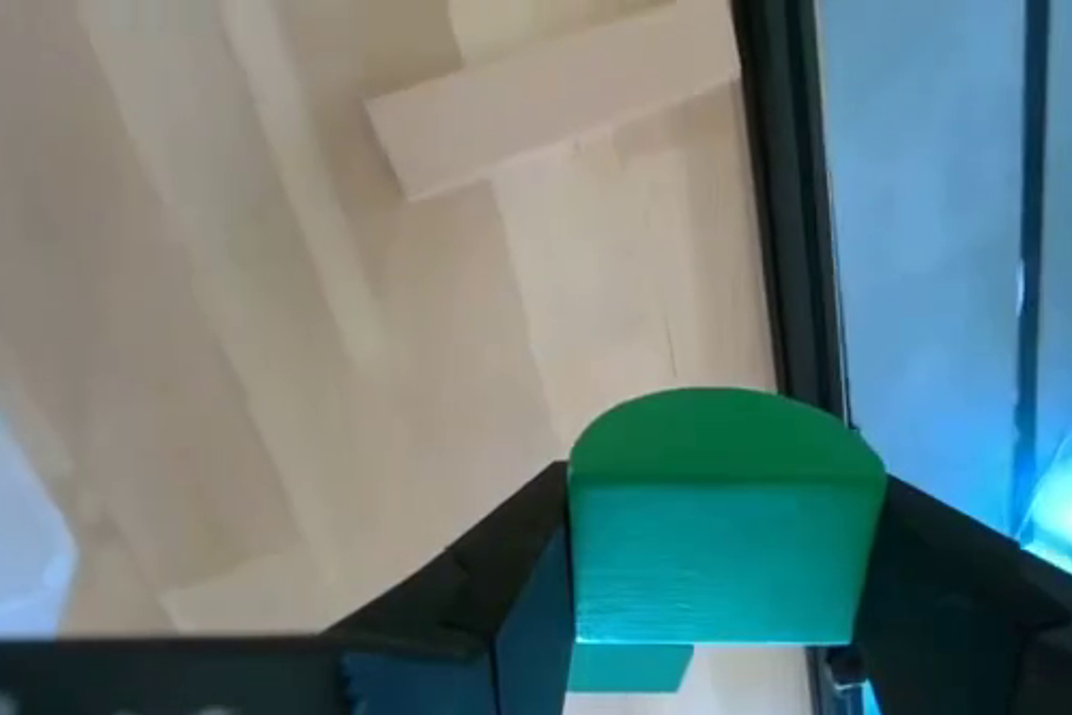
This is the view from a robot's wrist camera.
How far should the jaws open to grab the green block? Answer: about 38 mm
Range to the green block? Answer: about 87 mm
